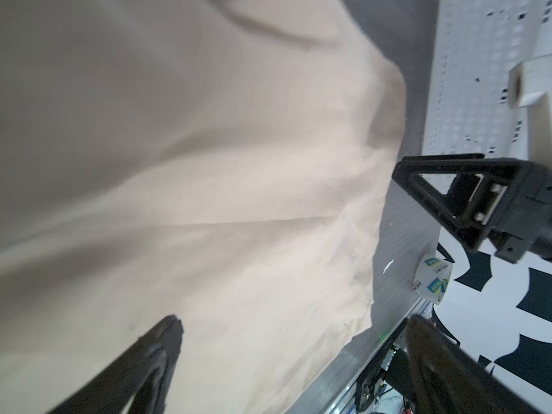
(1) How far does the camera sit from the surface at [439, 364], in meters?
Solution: 0.072 meters
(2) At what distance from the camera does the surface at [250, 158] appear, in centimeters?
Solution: 15.0 centimeters
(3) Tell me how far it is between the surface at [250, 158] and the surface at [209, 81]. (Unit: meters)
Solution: 0.046 meters
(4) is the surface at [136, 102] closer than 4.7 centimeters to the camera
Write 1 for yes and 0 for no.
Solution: 0
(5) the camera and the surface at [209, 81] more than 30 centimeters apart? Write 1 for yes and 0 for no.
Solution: 0
